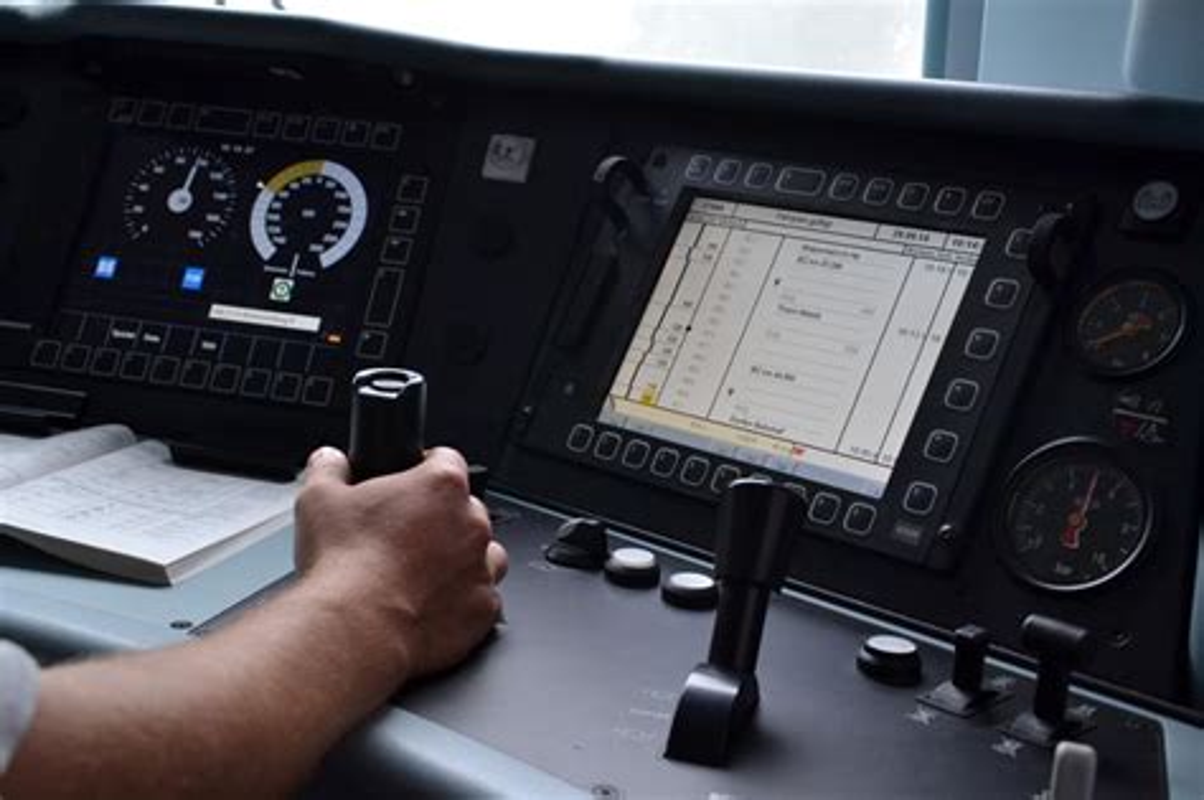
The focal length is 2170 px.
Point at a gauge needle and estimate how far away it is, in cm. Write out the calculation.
Position in the image: (1080, 516)
Edge pixels: (1065, 547), (1098, 471)
Apparent size = √((1098 - 1065)² + (547 - 471)²) = 83 px
True size ≈ 4.6 cm
Distance from the camera = focal length · true size / apparent size = 2170 · 4.6 / 83 = 120.3 cm
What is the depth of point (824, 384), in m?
1.327
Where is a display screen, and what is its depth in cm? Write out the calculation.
Position in the image: (793, 341)
Edge pixels: (615, 382), (961, 295)
Apparent size = √((961 - 615)² + (382 - 295)²) = 357 px
True size ≈ 22.1 cm
Distance from the camera = focal length · true size / apparent size = 2170 · 22.1 / 357 = 134.3 cm
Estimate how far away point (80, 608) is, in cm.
120.3
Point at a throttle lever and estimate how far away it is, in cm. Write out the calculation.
Position in the image: (387, 422)
Edge pixels: (377, 476), (394, 369)
Apparent size = √((394 - 377)² + (476 - 369)²) = 108 px
True size ≈ 5.8 cm
Distance from the camera = focal length · true size / apparent size = 2170 · 5.8 / 108 = 116.5 cm
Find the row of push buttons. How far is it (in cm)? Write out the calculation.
Position in the image: (847, 186)
Edge pixels: (687, 166), (1002, 206)
Apparent size = √((1002 - 687)² + (206 - 166)²) = 318 px
True size ≈ 20.4 cm
Distance from the camera = focal length · true size / apparent size = 2170 · 20.4 / 318 = 139.2 cm
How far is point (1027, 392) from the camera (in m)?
1.260
